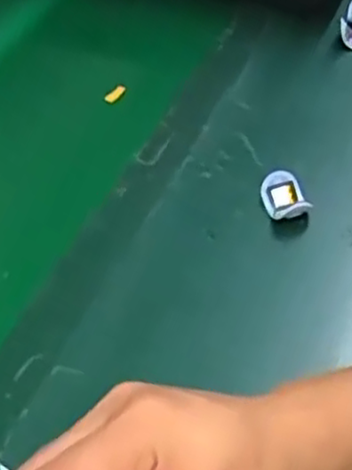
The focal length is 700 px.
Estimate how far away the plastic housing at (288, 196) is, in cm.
53.3
